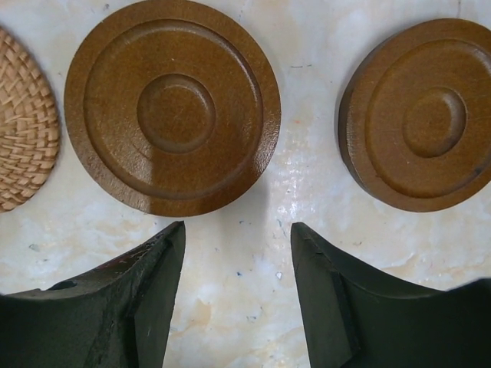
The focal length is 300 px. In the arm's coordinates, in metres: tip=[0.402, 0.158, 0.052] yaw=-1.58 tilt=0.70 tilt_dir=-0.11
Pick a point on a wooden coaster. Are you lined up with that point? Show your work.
Wooden coaster: pixel (173, 113)
Spot straight below the gripper: (233, 210)
Offset right in the picture: about -0.033 m
Offset up in the picture: about 0.056 m
Picture right, in the arm's axes = (cos(yaw), sin(yaw)) = (cos(-1.58), sin(-1.58)) = (-0.009, -1.000)
Picture up, in the arm's axes = (-sin(yaw), cos(yaw)) = (1.000, -0.009)
Move = offset right * picture right + offset up * picture up = -0.033 * (-0.009, -1.000) + 0.056 * (1.000, -0.009) = (0.056, 0.032) m
Goal = tip + move = (0.402, 0.158) + (0.056, 0.032) = (0.458, 0.190) m
Distance to move = sqrt(0.056^2 + 0.032^2) = 0.064 m
Lined up (within 0.02 m)? 0.064 >= 0.02, so no
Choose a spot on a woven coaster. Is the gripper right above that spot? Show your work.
Woven coaster: pixel (29, 130)
Spot straight below the gripper: (233, 210)
Offset right in the picture: about -0.105 m
Offset up in the picture: about 0.046 m
Picture right, in the arm's axes = (cos(yaw), sin(yaw)) = (cos(-1.58), sin(-1.58)) = (-0.009, -1.000)
Picture up, in the arm's axes = (-sin(yaw), cos(yaw)) = (1.000, -0.009)
Move = offset right * picture right + offset up * picture up = -0.105 * (-0.009, -1.000) + 0.046 * (1.000, -0.009) = (0.047, 0.105) m
Goal = tip + move = (0.402, 0.158) + (0.047, 0.105) = (0.449, 0.263) m
Distance to move = sqrt(0.047^2 + 0.105^2) = 0.115 m
Lined up (within 0.02 m)? 0.115 >= 0.02, so no
